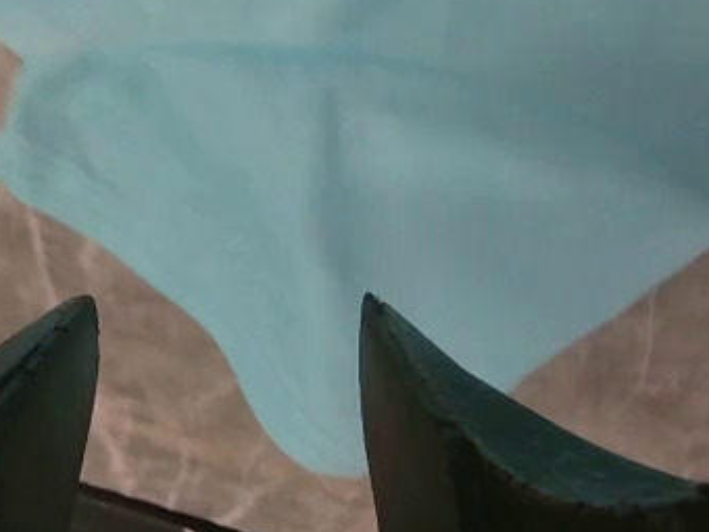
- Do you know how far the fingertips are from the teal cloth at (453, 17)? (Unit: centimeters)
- 8.9 cm.
